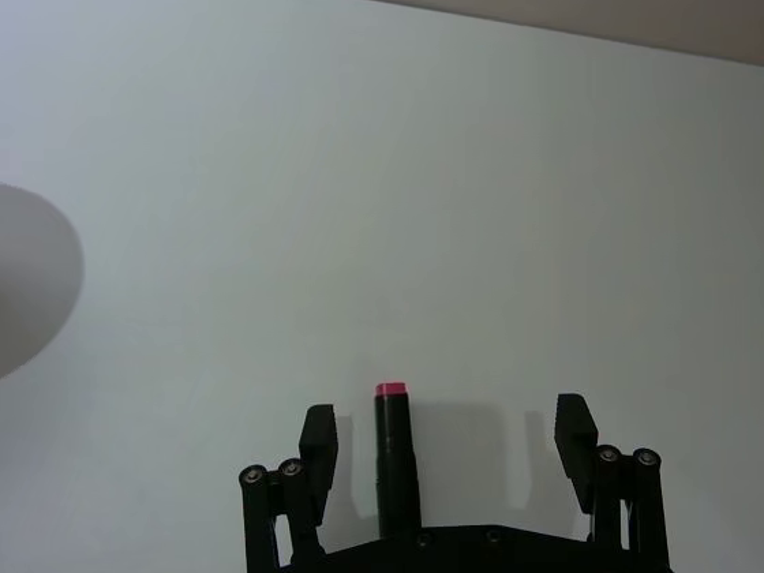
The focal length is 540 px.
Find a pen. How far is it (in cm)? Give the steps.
Position in the image: (393, 454)
Endpoints: (377, 461), (415, 459)
Size in the image = √((415 − 377)² + (461 − 459)²) = 38 px
Real size ≈ 1.5 cm
Distance from the camera = focal length × real size ÷ size in the image = 540 × 1.5 ÷ 38 = 21.3 cm
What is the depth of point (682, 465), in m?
0.257
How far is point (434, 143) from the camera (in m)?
0.300
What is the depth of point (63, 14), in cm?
28.3
